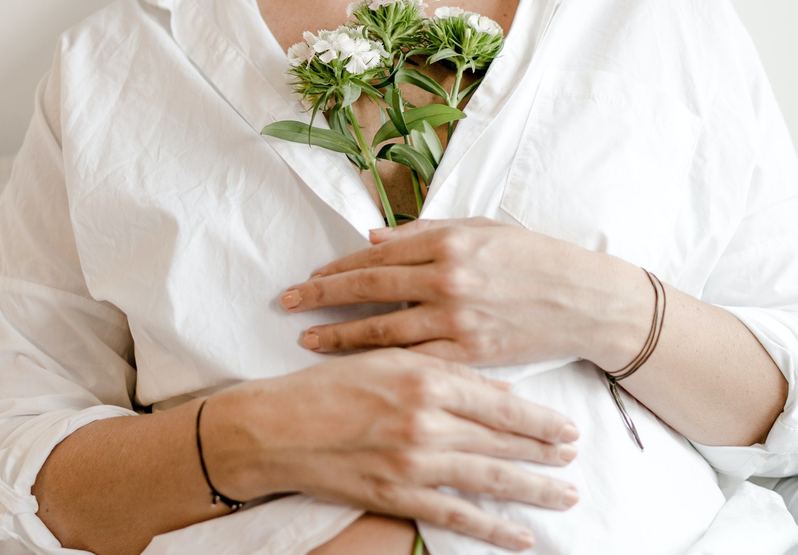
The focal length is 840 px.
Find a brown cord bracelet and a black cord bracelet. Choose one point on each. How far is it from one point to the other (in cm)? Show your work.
Brown cord bracelet: at (641, 355), depth ≈ 40.6 cm
Black cord bracelet: at (204, 471), depth ≈ 39.1 cm
Gap in the image plane ≈ 21.5 cm
Depth gap = 40.6 - 39.1 = 1.5 cm
Total distance = √(gap in the image plane² + depth gap²) = √(21.5² + 1.5²) = 21.6 cm
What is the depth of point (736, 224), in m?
0.452
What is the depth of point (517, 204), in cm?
43.2
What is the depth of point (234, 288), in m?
0.429
